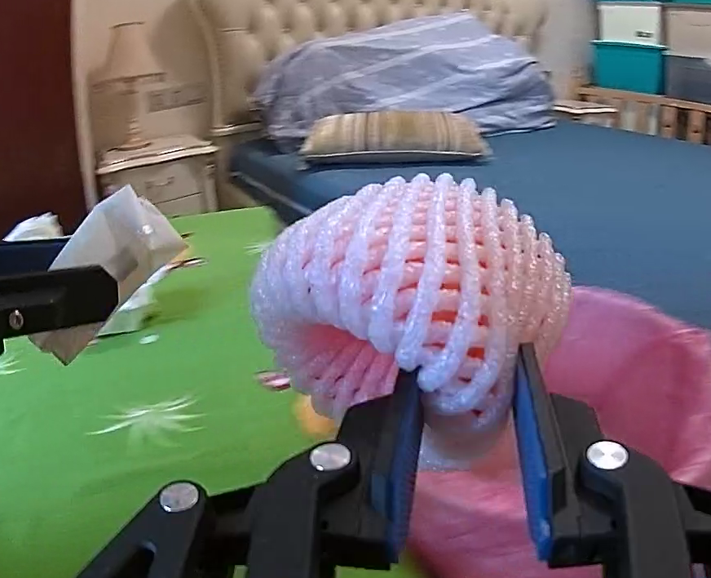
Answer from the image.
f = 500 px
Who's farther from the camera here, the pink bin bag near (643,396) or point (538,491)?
pink bin bag near (643,396)
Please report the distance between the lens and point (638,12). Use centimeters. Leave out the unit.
252.6
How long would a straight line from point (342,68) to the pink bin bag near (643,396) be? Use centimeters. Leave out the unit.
171.5
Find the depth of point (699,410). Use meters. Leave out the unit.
0.220
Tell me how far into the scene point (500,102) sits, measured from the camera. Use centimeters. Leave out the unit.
195.2
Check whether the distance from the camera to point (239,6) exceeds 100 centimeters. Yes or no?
yes
